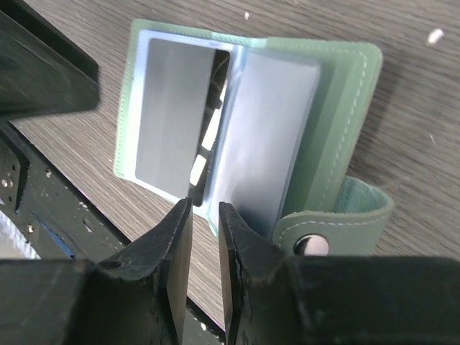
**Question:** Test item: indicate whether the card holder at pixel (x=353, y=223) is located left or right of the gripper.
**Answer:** right

